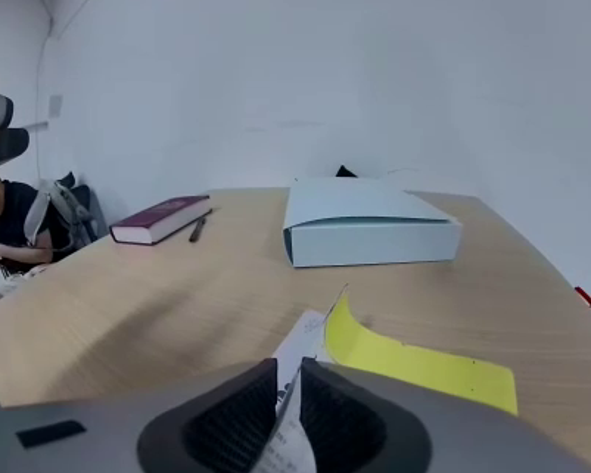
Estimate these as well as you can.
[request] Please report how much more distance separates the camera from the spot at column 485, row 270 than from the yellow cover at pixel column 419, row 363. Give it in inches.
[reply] 4.4 inches
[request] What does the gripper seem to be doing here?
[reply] Gripping or handling a piece of paper
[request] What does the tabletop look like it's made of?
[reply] It looks like light-coloured wood or a wood-effect laminate.
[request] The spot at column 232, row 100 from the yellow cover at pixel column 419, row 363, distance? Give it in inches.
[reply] 34.7 inches
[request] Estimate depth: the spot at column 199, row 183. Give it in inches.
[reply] 36.0 inches
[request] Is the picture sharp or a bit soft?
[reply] A bit soft and grainy
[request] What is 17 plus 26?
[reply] 43
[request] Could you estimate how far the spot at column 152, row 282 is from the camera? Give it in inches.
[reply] 11.6 inches
